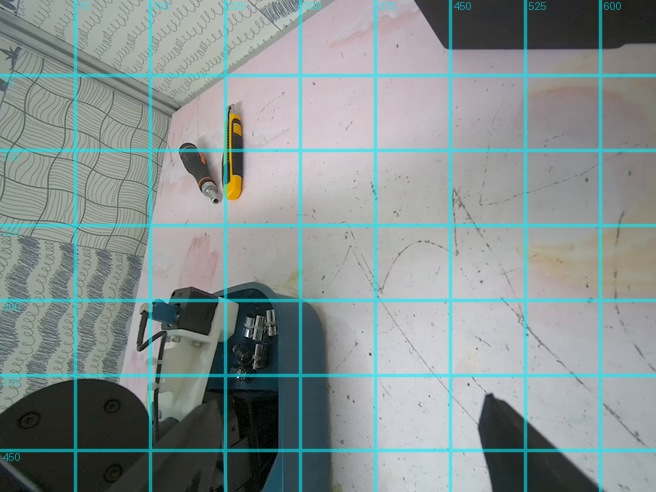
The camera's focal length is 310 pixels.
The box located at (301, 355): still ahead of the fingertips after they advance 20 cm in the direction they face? No.
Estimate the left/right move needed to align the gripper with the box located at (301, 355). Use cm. 3.9 left
